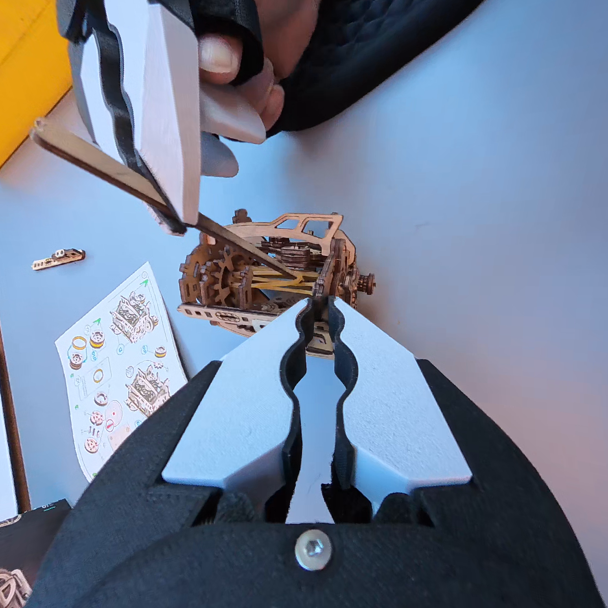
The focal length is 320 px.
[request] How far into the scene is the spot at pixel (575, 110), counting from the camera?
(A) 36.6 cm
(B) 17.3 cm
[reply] (B)
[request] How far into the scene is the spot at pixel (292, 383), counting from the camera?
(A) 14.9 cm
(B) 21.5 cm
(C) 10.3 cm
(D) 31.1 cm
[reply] (C)
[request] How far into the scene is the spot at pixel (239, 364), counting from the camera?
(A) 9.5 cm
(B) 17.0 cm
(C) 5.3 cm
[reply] (A)
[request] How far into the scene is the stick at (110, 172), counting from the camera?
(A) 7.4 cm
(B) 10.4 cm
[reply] (B)
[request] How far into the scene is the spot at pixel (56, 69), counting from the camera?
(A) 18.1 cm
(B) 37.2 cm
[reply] (B)
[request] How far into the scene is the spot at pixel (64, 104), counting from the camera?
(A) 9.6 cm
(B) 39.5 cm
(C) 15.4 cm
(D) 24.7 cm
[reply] (B)
